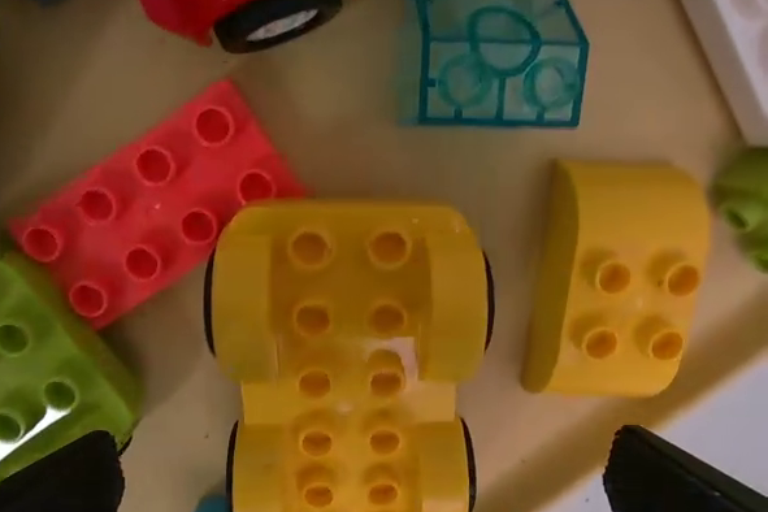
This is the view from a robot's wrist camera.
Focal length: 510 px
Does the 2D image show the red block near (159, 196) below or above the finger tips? above
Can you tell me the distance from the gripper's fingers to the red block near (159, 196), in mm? 75mm
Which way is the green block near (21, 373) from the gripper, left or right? left
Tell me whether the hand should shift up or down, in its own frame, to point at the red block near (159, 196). up
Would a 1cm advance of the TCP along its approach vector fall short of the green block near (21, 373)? yes
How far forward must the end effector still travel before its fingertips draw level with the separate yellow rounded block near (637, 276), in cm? 3.5cm
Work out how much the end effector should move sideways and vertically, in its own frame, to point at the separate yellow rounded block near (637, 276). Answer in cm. 6.3cm right and 2.1cm up
